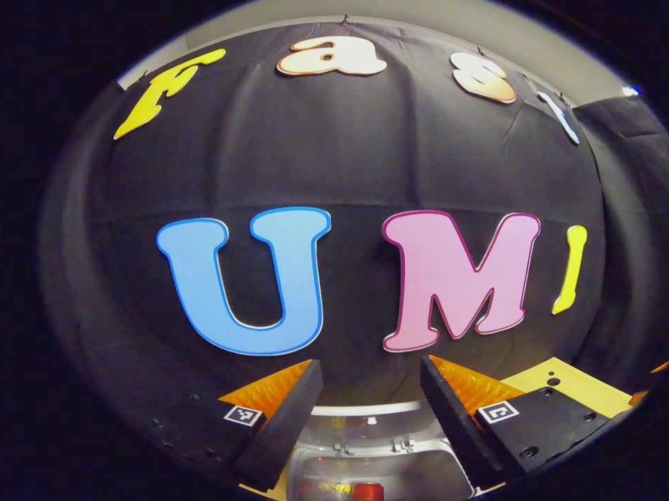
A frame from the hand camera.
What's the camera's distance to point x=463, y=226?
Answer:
0.338m
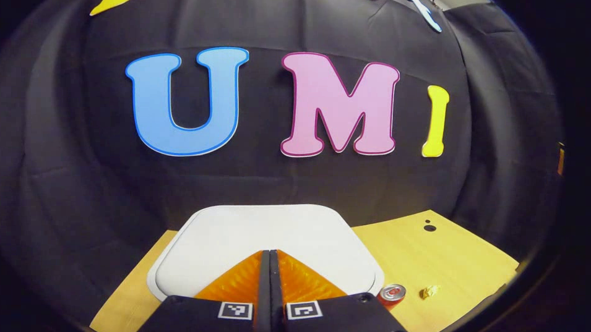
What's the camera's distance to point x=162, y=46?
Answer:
0.327m
